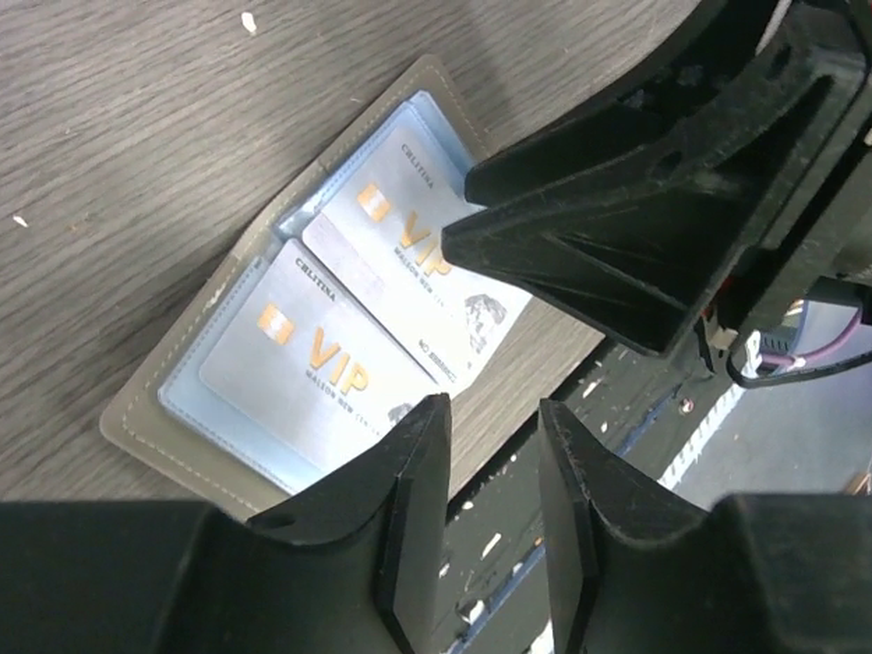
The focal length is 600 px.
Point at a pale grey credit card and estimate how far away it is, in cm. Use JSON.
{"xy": [307, 366], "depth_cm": 19.2}
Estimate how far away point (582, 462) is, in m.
0.100
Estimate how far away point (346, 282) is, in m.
0.196
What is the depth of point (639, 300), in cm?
18.8
